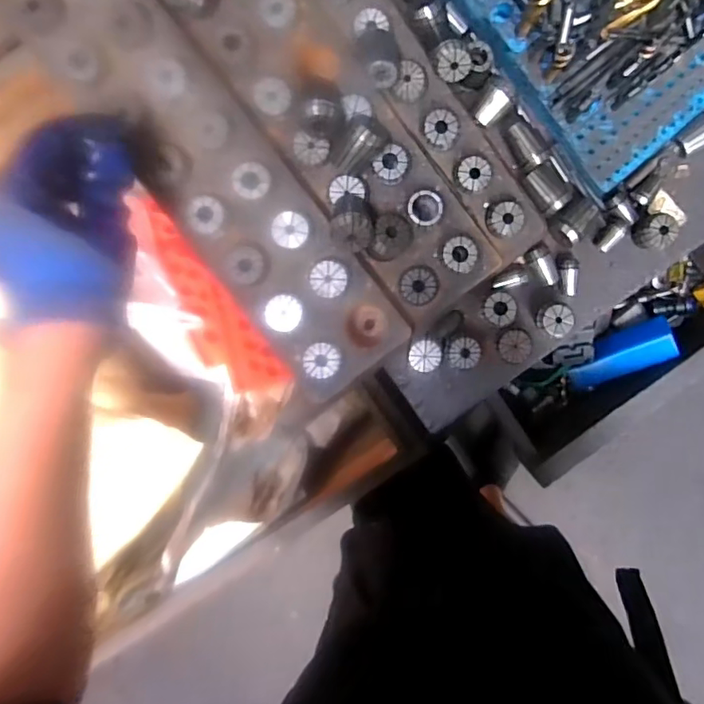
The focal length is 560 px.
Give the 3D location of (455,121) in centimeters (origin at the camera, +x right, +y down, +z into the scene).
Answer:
(8.7, -18.9, 43.6)

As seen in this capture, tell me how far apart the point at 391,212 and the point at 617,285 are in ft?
0.715

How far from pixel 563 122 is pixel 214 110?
27.6 cm

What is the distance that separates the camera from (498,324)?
18.01 inches

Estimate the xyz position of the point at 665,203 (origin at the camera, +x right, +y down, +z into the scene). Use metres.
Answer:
(0.293, -0.139, 0.470)

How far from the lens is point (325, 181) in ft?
1.440

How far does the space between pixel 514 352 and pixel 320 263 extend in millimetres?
177

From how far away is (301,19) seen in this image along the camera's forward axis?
0.434 metres

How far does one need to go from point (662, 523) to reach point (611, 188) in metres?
1.320

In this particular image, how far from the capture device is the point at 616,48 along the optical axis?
0.414 meters

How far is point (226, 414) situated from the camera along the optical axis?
832 mm

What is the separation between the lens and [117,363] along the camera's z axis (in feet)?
2.502

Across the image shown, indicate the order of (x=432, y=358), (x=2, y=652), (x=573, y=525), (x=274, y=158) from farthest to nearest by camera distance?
(x=573, y=525)
(x=432, y=358)
(x=274, y=158)
(x=2, y=652)

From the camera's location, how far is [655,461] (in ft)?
4.675

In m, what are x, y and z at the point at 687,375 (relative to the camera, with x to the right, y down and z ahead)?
(0.897, 0.058, 1.356)

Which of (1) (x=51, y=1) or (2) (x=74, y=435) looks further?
(1) (x=51, y=1)

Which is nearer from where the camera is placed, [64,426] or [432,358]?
[64,426]

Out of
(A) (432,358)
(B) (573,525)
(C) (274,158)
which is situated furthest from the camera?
(B) (573,525)

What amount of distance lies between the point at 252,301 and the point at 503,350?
0.206 metres

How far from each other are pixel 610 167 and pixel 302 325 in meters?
0.301

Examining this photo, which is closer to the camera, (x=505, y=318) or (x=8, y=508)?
(x=8, y=508)

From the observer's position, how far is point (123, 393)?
0.769 meters

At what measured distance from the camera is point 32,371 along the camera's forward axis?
355 millimetres
